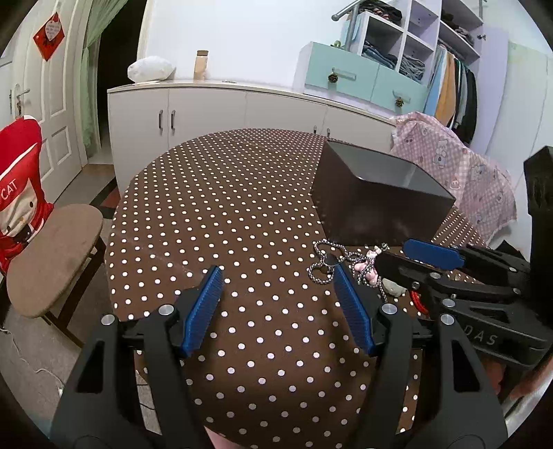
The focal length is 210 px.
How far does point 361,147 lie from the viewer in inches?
8.96

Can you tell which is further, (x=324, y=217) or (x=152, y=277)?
(x=324, y=217)

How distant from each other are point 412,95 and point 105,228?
1.948m

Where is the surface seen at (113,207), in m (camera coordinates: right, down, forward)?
(-1.085, -0.038, 1.107)

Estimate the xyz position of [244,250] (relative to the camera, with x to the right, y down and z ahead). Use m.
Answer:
(-0.025, 0.029, 0.162)

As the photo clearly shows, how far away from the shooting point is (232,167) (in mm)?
272

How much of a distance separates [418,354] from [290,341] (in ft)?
0.318

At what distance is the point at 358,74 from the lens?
0.862 meters

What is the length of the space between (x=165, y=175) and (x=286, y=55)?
4.236 feet

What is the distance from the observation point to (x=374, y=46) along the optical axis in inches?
31.07

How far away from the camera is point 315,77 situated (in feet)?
2.880

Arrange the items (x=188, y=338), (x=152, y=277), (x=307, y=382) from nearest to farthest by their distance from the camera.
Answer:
(x=188, y=338), (x=307, y=382), (x=152, y=277)

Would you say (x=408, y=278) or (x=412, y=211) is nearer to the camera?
(x=408, y=278)

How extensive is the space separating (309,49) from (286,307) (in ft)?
3.740

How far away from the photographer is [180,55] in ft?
3.322

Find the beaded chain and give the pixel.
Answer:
(327,264)

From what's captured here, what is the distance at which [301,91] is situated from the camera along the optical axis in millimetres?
949

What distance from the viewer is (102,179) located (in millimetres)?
1310
